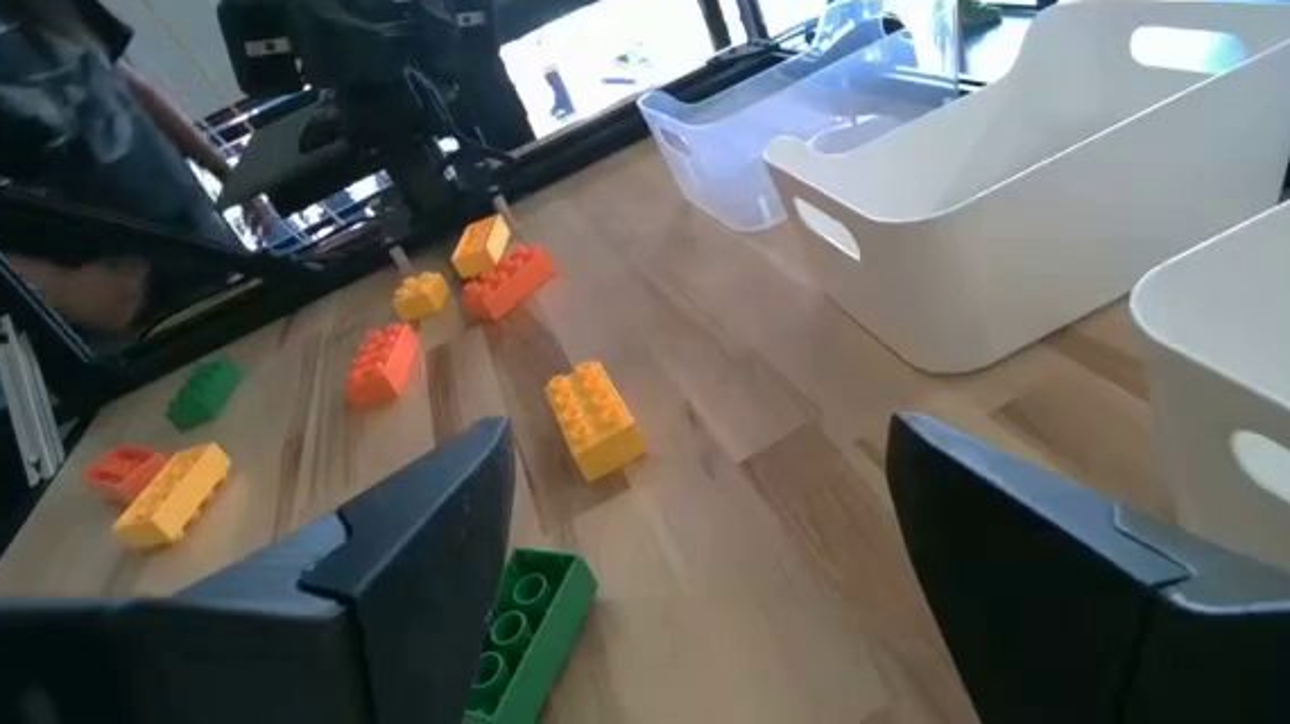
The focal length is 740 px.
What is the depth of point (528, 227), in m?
0.666
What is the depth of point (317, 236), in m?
0.851
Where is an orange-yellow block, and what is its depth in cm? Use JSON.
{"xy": [155, 521], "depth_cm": 41.9}
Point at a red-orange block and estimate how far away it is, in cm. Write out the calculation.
Location: (501, 290)
Endpoints: (468, 313), (547, 252)
Span in pixels = √((547 − 468)² + (313 − 252)²) = 100 px
Real span ≈ 7.2 cm
Distance = focal length × real span / span in pixels = 740 × 7.2 / 100 = 53.3 cm
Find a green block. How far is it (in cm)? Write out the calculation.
Location: (200, 403)
Endpoints: (178, 429), (230, 363)
Span in pixels = √((230 − 178)² + (429 − 363)²) = 84 px
Real span ≈ 6.5 cm
Distance = focal length × real span / span in pixels = 740 × 6.5 / 84 = 57.3 cm
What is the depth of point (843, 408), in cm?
32.4
